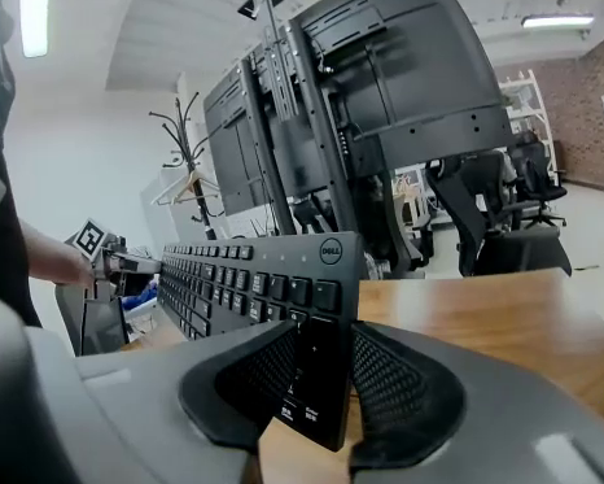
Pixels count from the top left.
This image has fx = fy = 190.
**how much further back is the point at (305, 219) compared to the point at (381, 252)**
Looks like 65 inches.

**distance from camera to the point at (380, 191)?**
About 36 inches from the camera.

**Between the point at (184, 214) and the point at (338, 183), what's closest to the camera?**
The point at (338, 183).

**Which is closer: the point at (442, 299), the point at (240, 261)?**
Closer: the point at (240, 261)

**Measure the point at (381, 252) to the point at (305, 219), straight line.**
68 inches

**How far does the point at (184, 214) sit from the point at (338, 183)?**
approx 54 inches

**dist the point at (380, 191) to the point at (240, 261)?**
Roughly 37 inches.

